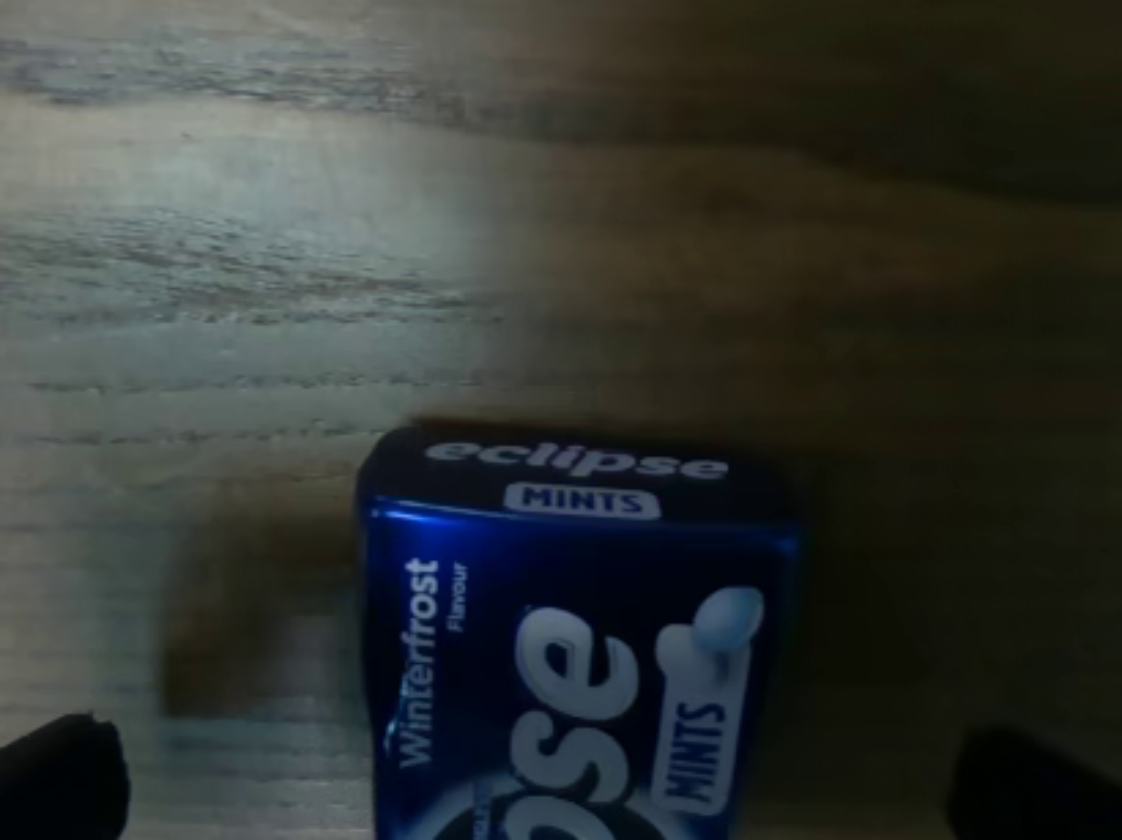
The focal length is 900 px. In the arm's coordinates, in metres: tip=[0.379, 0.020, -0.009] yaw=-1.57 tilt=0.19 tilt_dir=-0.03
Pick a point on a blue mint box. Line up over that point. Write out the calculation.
Blue mint box: at (581, 660)
Spot straight below the gripper: (550, 724)
Error right in the picture ≈ 0.002 m
Error up in the picture ≈ 0.019 m
Picture right, in the arm's axes = (cos(yaw), sin(yaw)) = (cos(-1.57), sin(-1.57)) = (0.001, -1.000)
Picture up, in the arm's axes = (-sin(yaw), cos(yaw)) = (1.000, 0.001)
Move = error right × picture right + error up × picture up = 0.002 × (0.001, -1.000) + 0.019 × (1.000, 0.001) = (0.019, -0.002) m
New position = tip + move = (0.379, 0.020) + (0.019, -0.002) = (0.398, 0.018) m
Length of the move = √(0.019² + (-0.002)²) = 0.019 m
Lined up to begin with (within 0.02 m)? 0.019 < 0.02, so yes
